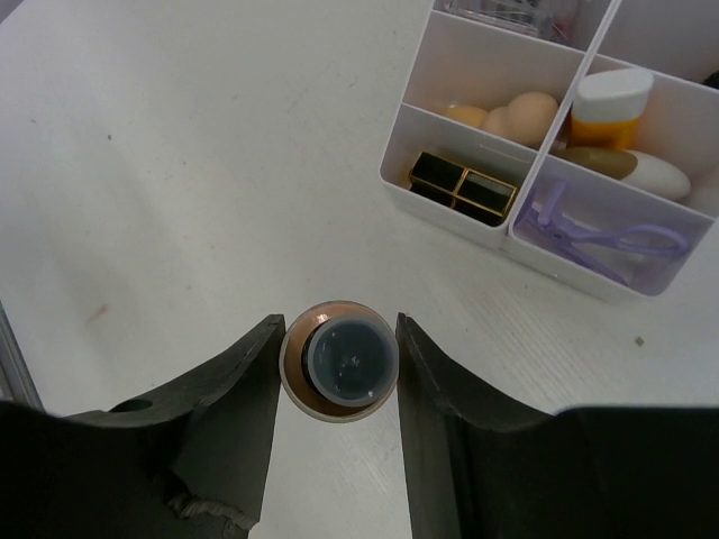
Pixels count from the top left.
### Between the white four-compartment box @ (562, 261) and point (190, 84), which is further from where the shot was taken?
That would be point (190, 84).

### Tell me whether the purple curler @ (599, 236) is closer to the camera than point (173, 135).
yes

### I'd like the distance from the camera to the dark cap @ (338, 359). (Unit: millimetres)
The depth is 104 millimetres.

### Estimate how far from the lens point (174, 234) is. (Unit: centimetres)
Its depth is about 42.8 centimetres.

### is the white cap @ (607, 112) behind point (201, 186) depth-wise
no

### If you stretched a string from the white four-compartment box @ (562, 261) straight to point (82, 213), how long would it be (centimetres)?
46.7 centimetres or so.

